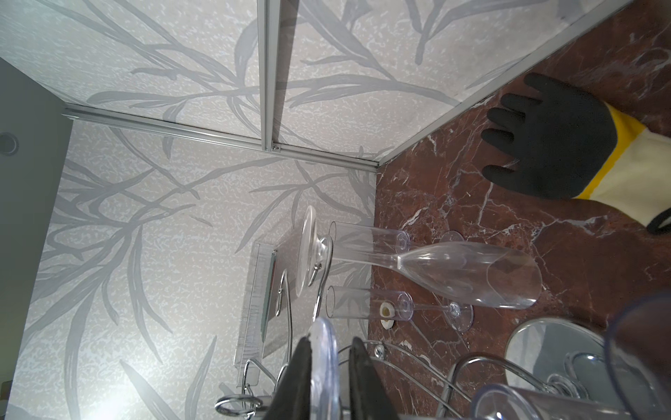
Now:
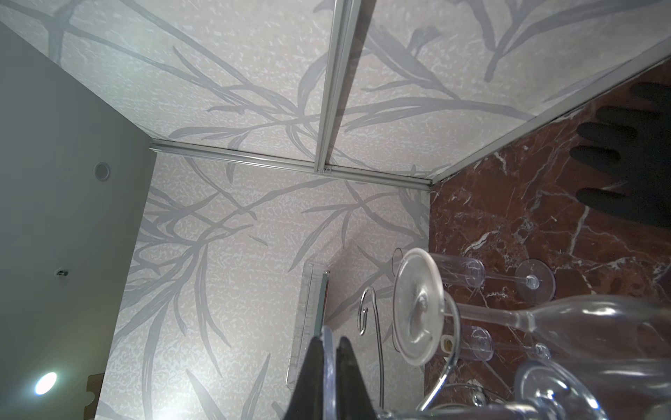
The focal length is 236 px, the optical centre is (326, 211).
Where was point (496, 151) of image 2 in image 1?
[429, 134]
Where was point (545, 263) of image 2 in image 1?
[460, 233]
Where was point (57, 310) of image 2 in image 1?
out of view
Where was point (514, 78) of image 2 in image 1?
[441, 63]
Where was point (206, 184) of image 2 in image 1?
[138, 159]
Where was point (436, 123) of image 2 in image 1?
[377, 104]
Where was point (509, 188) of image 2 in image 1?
[437, 168]
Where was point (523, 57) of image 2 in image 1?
[446, 43]
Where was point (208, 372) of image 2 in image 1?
[147, 360]
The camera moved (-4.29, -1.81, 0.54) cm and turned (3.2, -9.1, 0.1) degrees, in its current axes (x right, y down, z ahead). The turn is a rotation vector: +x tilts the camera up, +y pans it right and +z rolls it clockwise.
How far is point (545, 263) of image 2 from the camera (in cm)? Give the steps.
Same point in image 1: (460, 233)
Lens distortion: small
Corrected for the turn = (460, 233) rotated by (-3.2, 9.1, -0.1) degrees = (516, 249)
Parallax in x = 516 - 545 = -29 px
Pixels from centre = 516 - 326 = 190 px
Depth = (focal length * move right - pixels from centre * move ahead) / parallax = (236 * (-4.29) - 190 * 0.54) / (-29) = (-1012.44 - 102.6) / (-29) = -1115.04 / (-29) = 38.4 cm
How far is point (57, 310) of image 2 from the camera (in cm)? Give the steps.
Same point in image 1: out of view, so can't triangulate
Depth by eye: about 157.7 cm
